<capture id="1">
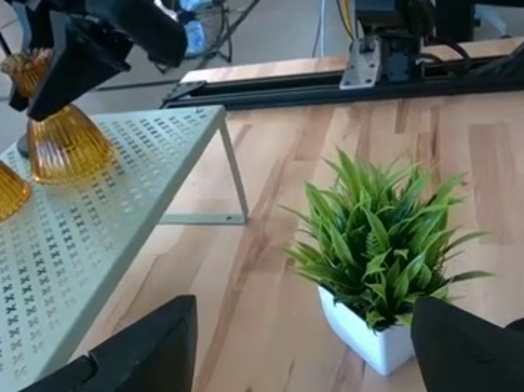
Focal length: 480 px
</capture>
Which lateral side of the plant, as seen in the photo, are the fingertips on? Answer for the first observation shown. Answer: left
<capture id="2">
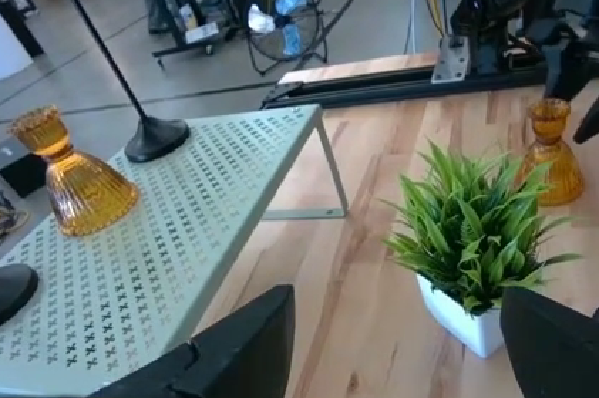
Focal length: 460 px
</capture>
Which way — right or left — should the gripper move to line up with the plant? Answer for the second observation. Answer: right
